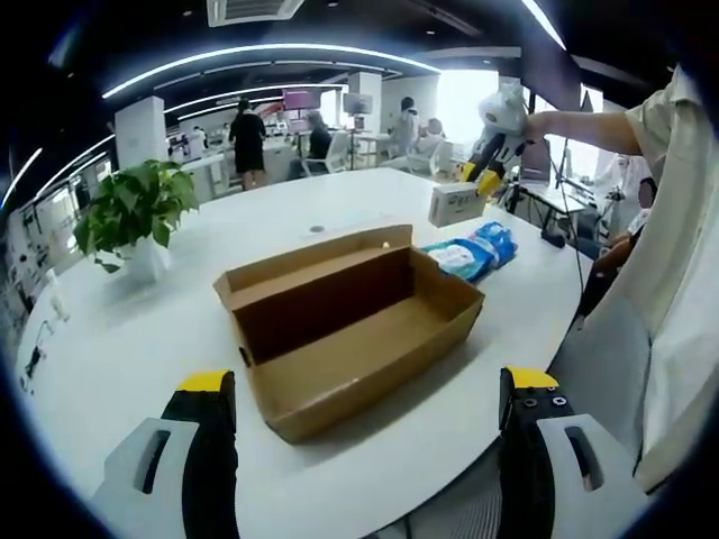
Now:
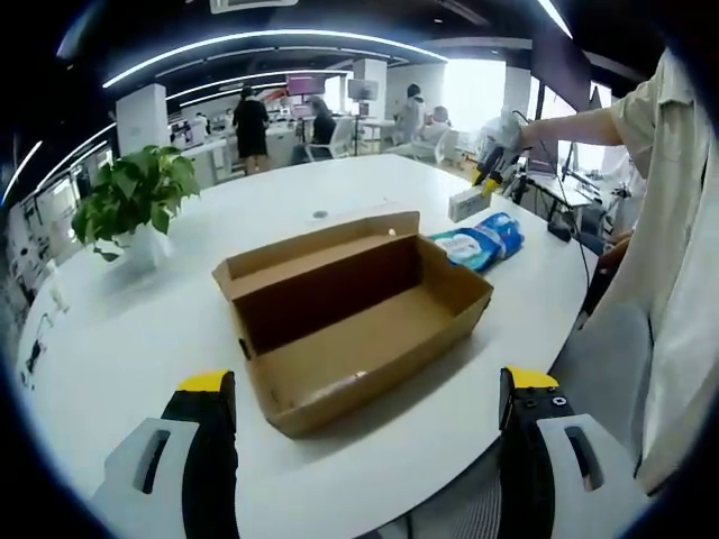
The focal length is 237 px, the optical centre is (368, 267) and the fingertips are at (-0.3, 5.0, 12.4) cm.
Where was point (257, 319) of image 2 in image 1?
[257, 330]
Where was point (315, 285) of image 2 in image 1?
[311, 297]
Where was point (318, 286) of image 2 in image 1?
[314, 298]
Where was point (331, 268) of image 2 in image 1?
[328, 281]
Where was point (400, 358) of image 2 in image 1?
[392, 365]
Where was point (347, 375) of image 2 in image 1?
[343, 382]
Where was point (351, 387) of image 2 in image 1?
[344, 393]
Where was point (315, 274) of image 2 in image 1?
[311, 286]
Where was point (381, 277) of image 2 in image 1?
[376, 289]
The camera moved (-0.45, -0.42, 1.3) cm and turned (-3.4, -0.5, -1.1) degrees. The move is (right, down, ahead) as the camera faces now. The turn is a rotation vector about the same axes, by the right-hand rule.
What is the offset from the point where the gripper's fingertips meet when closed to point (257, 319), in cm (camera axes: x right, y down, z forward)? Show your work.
Same point in image 1: (257, 330)
Lens distortion: small
With the camera's turn undone = (257, 330) rotated by (3.4, 0.5, 1.1) degrees = (260, 313)
Shift in y = 313 − 319 = -6 px, too small to triangulate
Depth by eye ≈ 27.3 cm
Right of the camera ≈ -14.0 cm
Down from the camera ≈ 6.6 cm
From the fingertips = (right, down, depth) − fingertips = (-14.0, 6.6, 27.3) − (-0.3, 5.0, 12.4) = (-13.7, 1.6, 14.9) cm
Is that point where the fingertips would close? no
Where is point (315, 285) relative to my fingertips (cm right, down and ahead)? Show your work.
Same point in image 1: (311, 297)
Lens distortion: small
With the camera's turn undone = (311, 297) rotated by (3.4, 0.5, 1.1) degrees = (313, 282)
Shift in y = 282 − 285 = -3 px, too small to triangulate
Depth by eye ≈ 30.5 cm
Right of the camera = (x − centre x) × depth ÷ focal length = (315 − 368) × 30.5 ÷ 237 = -6.8 cm
Down from the camera = (y − centre y) × depth ÷ focal length = (285 − 267) × 30.5 ÷ 237 = 2.3 cm
From the fingertips = (right, down, depth) − fingertips = (-6.8, 2.3, 30.5) − (-0.3, 5.0, 12.4) = (-6.5, -2.7, 18.1) cm
Is that point where the fingertips would close? no
